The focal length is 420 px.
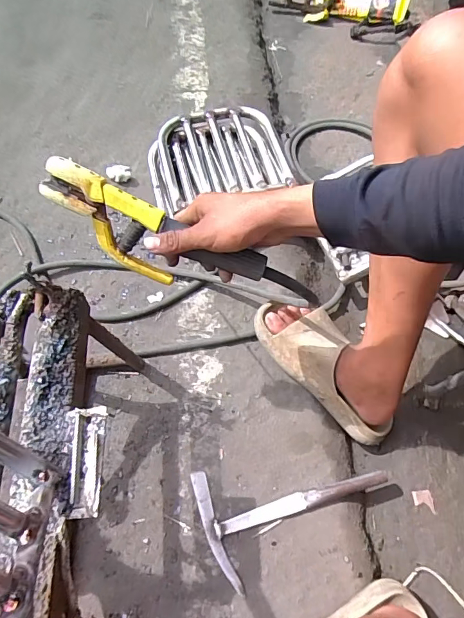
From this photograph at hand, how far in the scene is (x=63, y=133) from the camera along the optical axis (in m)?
1.03

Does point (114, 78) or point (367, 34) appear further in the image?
point (367, 34)

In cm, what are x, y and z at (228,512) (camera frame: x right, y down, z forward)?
(-0.5, 30.5, 63.1)

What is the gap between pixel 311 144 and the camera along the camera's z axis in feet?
3.50

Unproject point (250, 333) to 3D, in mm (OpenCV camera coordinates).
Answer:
(33, 43, 753)

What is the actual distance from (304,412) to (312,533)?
0.590 ft

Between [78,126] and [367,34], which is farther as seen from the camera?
[367,34]

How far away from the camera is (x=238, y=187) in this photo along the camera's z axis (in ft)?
2.61

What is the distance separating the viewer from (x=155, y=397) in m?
0.72

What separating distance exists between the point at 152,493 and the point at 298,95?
1.06m

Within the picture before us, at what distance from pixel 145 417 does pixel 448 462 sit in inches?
20.46

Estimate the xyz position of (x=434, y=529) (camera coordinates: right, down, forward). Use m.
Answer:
(0.323, 0.351, 0.672)

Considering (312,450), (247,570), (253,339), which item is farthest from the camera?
(253,339)

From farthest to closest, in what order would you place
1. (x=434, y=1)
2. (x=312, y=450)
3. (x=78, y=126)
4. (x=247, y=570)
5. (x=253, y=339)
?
(x=434, y=1) → (x=78, y=126) → (x=253, y=339) → (x=312, y=450) → (x=247, y=570)

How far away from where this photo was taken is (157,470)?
663 mm

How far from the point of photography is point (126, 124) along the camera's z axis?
3.397 ft

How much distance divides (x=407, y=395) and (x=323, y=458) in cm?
21.2

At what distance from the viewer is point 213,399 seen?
0.71m

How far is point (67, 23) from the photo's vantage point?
4.013ft

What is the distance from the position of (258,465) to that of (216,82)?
0.94 meters

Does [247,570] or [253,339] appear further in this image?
[253,339]

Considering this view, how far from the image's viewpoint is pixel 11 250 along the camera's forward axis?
86.2 centimetres

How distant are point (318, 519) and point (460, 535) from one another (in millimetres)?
237
